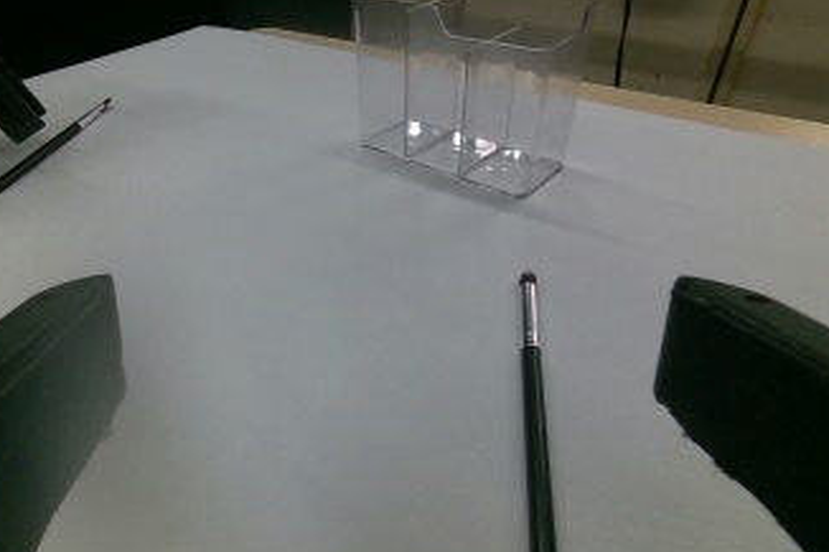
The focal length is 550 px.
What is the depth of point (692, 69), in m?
1.313
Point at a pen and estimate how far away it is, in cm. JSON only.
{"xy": [54, 143], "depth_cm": 41.3}
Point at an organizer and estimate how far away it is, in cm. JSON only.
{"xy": [471, 47], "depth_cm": 29.2}
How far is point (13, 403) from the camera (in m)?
0.062
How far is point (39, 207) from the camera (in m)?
0.347
